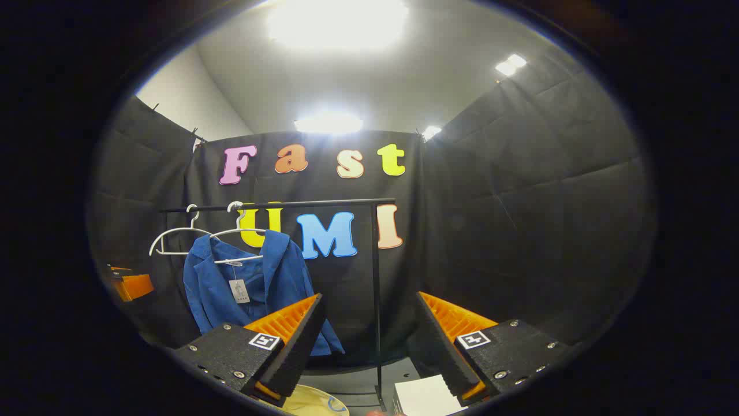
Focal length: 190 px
Input: The point at (367, 248) vs the point at (482, 130), which is nearer the lens? Answer in JSON.
Output: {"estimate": "point at (482, 130)"}
Input: Which is at a greater distance from the camera, the point at (521, 170) or the point at (241, 130)? Answer in JSON.
Output: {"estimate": "point at (241, 130)"}
Input: Taking the point at (324, 81) as the reference, how far behind it is the point at (254, 123) in depth? Use metres. A rough figure will do. Answer in JSON.
Output: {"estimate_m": 0.6}
Input: What depth would a depth sensor at the camera report for the point at (430, 125)? Use metres. A rough figure will do. Answer in JSON.
Output: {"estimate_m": 2.7}
Input: What is the Euclidean distance between the point at (430, 125) and the point at (324, 81)? Use metres. A rough figure will do. Answer in JSON.
Output: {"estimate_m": 1.9}
